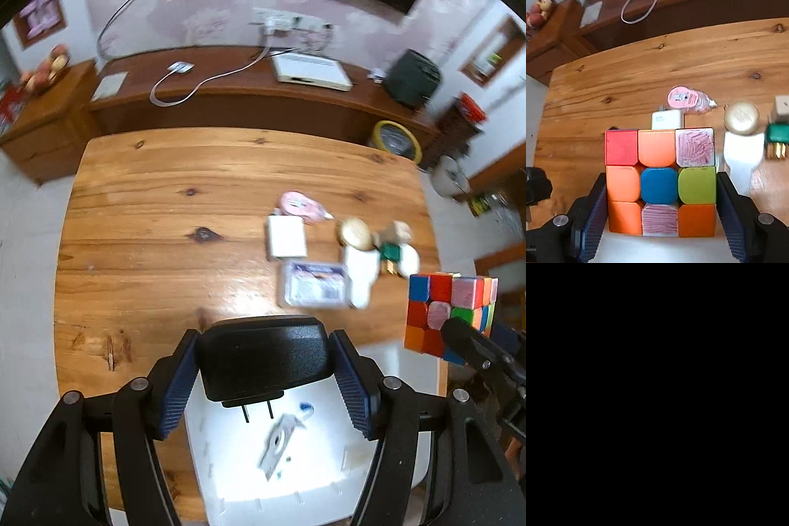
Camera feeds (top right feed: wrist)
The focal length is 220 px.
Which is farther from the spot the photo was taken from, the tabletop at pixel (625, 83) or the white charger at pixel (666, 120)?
tabletop
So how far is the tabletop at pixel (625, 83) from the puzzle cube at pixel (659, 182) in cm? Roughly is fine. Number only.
33
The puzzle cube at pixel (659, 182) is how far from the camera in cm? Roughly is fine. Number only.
10
